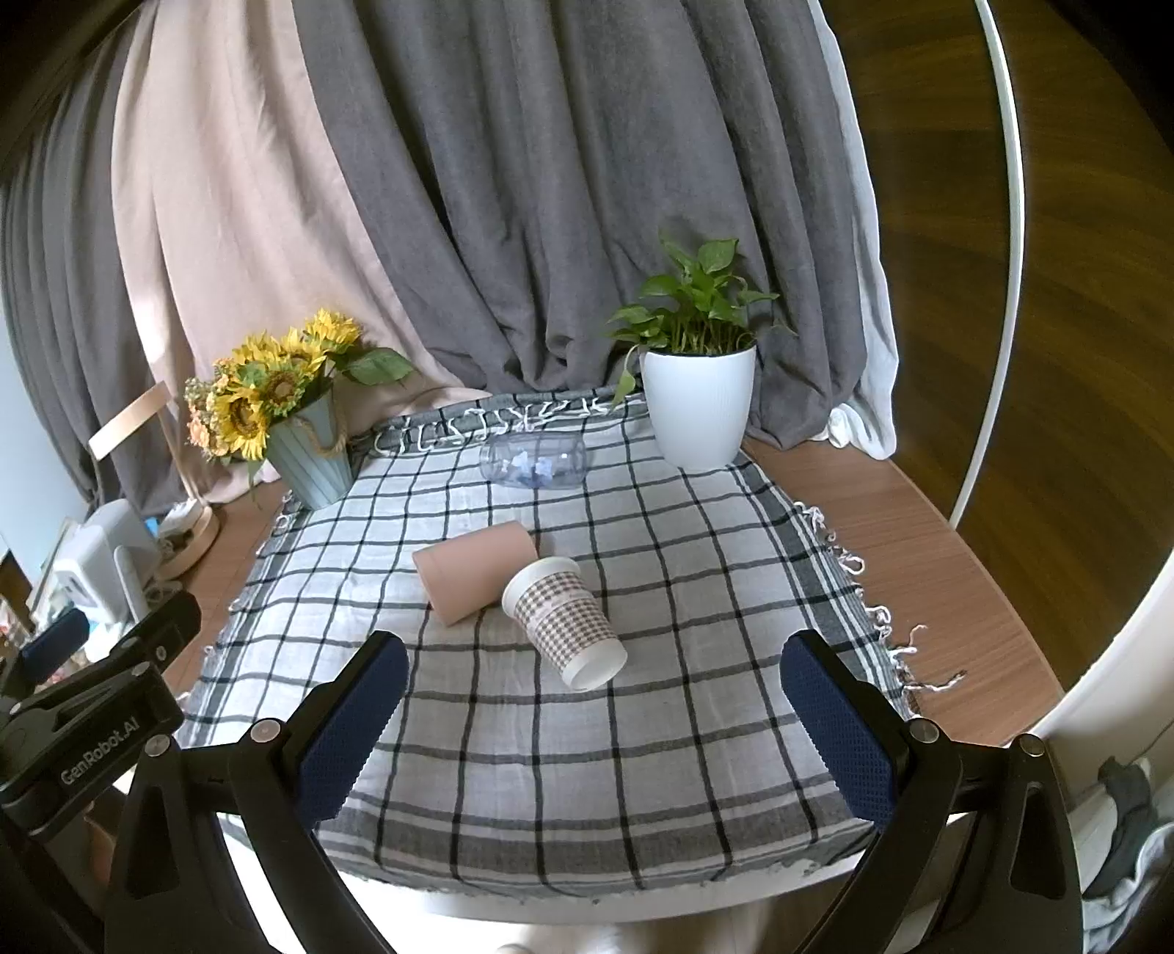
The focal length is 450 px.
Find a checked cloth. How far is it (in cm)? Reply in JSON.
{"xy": [698, 734], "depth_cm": 28.8}
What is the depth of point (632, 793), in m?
0.259
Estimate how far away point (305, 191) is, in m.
0.436
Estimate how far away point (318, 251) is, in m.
0.486
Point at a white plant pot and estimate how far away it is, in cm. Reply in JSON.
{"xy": [698, 412], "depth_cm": 49.2}
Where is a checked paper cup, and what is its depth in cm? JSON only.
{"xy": [566, 621], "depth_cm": 32.2}
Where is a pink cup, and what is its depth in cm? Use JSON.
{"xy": [478, 571], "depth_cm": 38.3}
